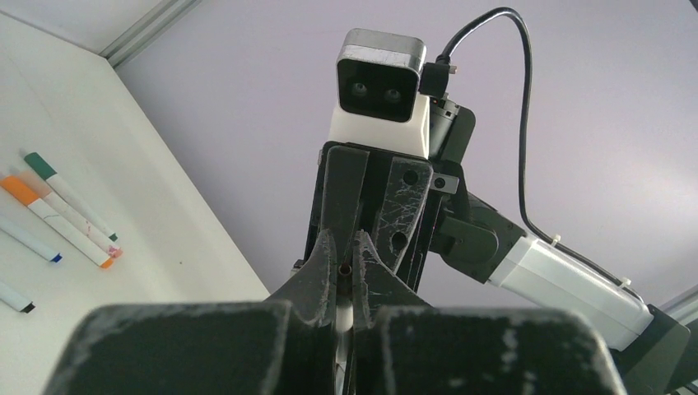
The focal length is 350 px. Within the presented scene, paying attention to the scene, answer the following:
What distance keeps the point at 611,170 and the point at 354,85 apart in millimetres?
686

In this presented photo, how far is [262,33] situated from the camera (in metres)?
0.690

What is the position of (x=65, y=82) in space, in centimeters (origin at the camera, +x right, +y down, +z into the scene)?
(-41.7, -17.0, 51.2)

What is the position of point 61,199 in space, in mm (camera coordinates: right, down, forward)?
(-307, 1, 371)

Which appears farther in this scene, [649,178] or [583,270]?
[649,178]

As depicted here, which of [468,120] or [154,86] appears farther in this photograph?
[154,86]

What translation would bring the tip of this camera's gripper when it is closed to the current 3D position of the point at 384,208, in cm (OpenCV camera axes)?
(1.9, -1.3, 2.9)

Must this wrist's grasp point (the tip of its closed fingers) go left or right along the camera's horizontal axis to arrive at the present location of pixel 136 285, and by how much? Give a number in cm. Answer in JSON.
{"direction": "left", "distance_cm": 24.1}

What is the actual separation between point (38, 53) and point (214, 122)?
0.274 meters

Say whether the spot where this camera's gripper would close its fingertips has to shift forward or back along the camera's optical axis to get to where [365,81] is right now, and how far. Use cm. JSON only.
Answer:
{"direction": "forward", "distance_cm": 2.9}

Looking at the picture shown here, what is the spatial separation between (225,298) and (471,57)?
0.607 m

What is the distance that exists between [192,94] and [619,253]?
890mm

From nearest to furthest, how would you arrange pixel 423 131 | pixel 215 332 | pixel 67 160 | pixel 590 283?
pixel 215 332 < pixel 423 131 < pixel 590 283 < pixel 67 160

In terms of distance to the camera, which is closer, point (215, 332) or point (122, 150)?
point (215, 332)

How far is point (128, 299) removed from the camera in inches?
14.82

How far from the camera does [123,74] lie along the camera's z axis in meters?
0.711

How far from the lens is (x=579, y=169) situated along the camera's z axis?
2.186ft

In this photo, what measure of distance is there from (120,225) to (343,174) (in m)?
0.377

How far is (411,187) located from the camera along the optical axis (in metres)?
0.179

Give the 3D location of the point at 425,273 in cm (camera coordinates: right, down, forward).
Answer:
(14.7, 14.7, 69.7)

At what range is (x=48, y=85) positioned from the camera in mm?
475

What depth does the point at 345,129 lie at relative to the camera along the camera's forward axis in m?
0.201

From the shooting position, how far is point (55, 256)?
32.9 centimetres

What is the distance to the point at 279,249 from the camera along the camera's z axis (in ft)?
2.336

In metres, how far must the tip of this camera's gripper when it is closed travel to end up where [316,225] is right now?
0.060

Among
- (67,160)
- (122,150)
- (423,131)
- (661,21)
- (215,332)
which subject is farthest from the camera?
(661,21)

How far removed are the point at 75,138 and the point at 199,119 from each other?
10.57 inches
